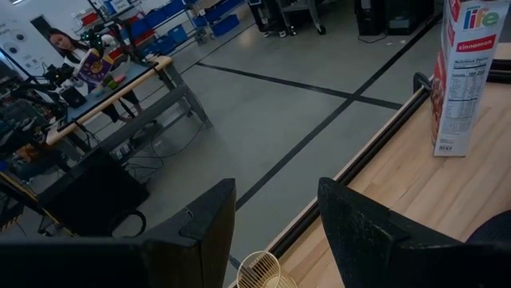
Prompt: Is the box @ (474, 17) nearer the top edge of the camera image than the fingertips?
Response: yes

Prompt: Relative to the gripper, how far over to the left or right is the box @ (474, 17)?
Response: right: 29.8 centimeters

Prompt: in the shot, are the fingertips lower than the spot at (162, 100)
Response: yes

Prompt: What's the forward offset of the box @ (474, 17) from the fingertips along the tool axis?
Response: 30.9 centimeters

